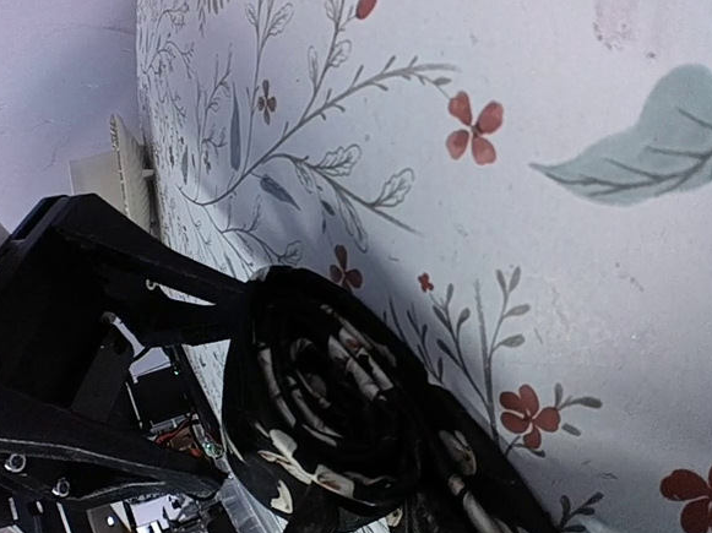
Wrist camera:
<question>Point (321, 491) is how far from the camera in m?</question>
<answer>0.075 meters</answer>
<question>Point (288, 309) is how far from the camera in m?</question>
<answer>0.097 meters</answer>
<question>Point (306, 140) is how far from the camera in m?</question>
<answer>0.108 meters</answer>
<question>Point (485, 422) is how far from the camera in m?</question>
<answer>0.075 meters</answer>
